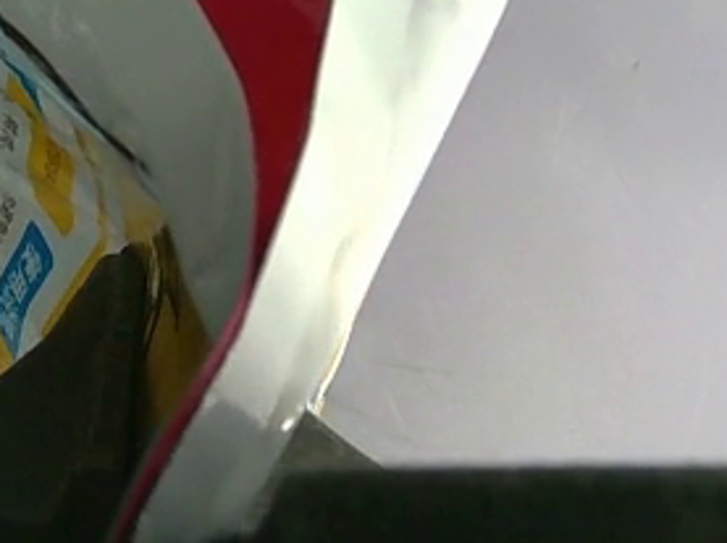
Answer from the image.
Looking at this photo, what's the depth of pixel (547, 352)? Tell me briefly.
It's about 71.9 cm away.

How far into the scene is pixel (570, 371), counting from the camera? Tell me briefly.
It's roughly 71.8 cm from the lens.

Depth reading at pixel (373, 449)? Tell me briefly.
About 73.3 cm from the camera.

